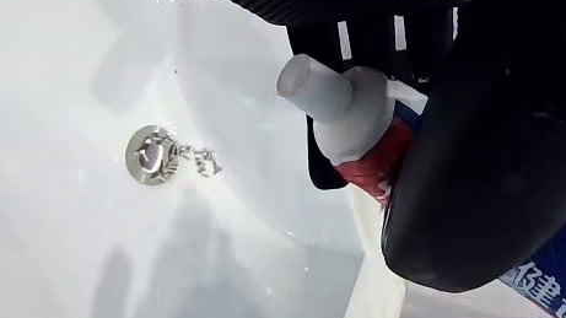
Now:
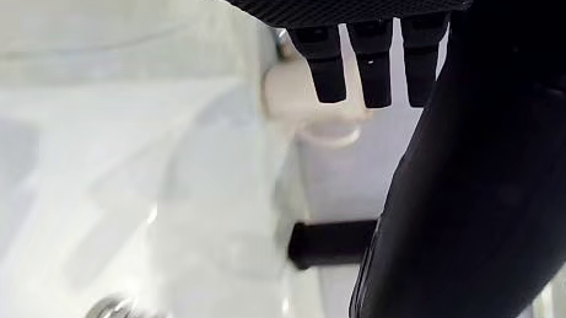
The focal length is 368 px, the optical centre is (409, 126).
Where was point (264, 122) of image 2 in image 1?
out of view
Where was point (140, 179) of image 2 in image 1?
out of view
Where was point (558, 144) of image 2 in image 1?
on the gripper
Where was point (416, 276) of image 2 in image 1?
on the gripper
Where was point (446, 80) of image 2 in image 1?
on the gripper
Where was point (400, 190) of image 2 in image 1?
on the gripper
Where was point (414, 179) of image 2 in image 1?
on the gripper
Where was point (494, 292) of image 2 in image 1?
on the gripper
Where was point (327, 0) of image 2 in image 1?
on the gripper
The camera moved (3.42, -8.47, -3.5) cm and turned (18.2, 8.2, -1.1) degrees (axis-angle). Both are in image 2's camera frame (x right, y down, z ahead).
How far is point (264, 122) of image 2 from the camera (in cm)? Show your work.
In image 1: out of view, so can't triangulate
Depth ~ 45.5 cm
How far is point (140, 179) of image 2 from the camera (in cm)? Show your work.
In image 1: out of view, so can't triangulate
Depth ~ 29.4 cm
